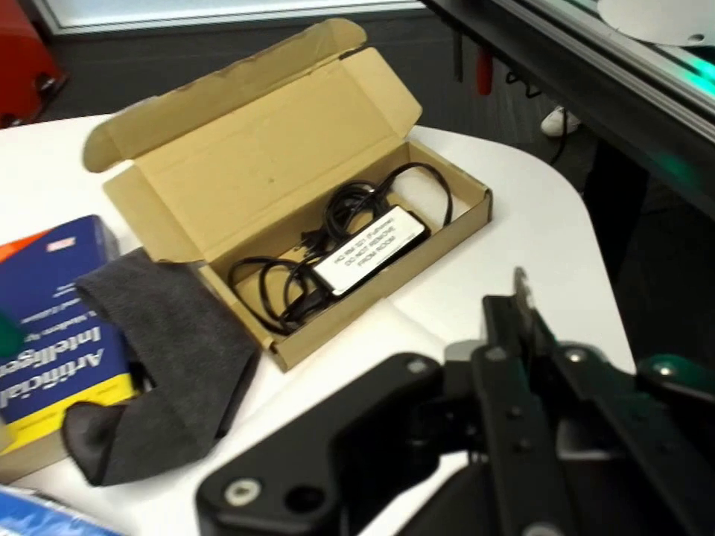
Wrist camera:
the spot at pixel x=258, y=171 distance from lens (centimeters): 56.1
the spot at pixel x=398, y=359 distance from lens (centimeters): 12.2
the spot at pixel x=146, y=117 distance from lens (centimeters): 52.9
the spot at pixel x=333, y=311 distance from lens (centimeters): 47.3
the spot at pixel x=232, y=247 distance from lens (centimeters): 53.5
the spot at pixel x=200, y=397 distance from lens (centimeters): 43.8
